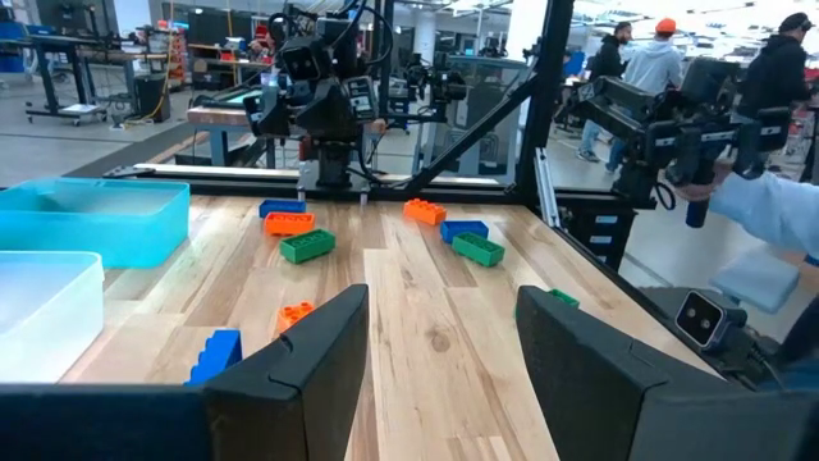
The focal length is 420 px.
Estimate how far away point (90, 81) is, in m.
3.96
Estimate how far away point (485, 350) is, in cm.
38.6
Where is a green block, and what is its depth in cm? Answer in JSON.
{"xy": [470, 245], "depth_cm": 55.5}
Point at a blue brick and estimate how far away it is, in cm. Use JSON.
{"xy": [271, 205], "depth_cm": 63.8}
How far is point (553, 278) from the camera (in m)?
0.53
